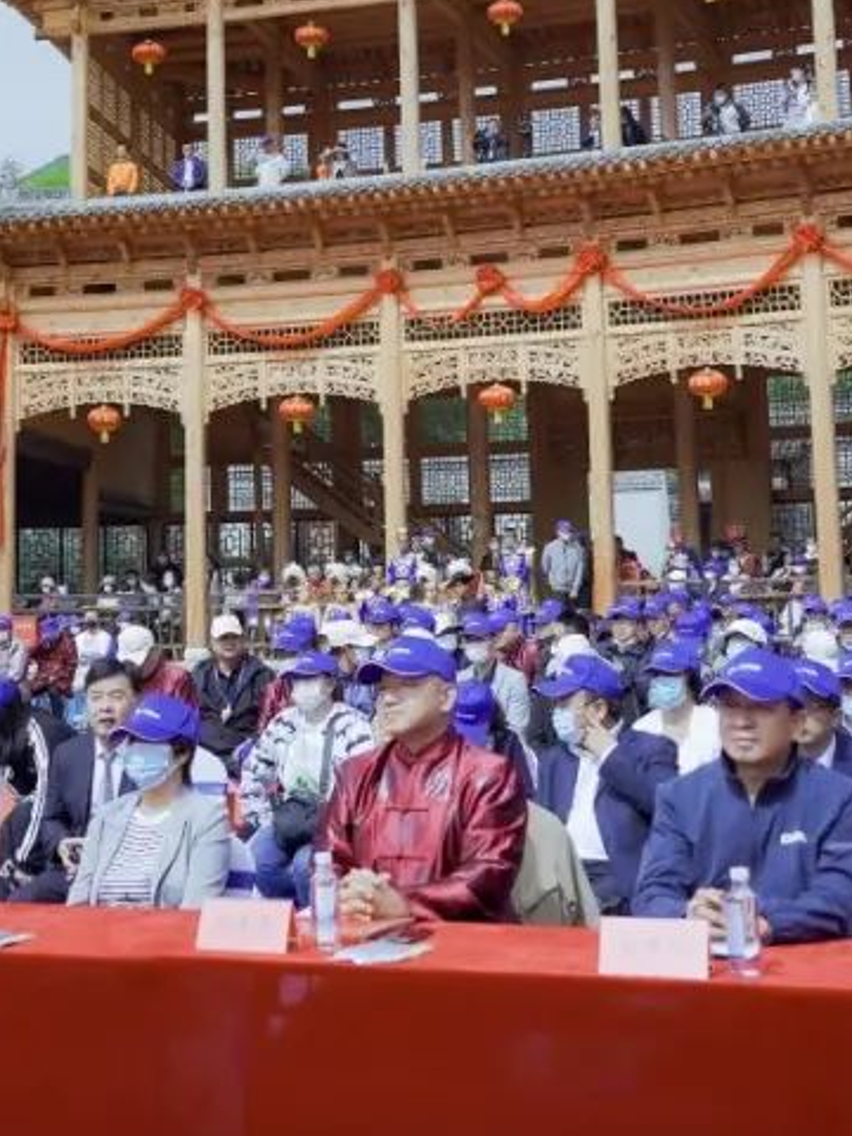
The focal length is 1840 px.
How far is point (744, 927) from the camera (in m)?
3.844
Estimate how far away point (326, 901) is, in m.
4.125
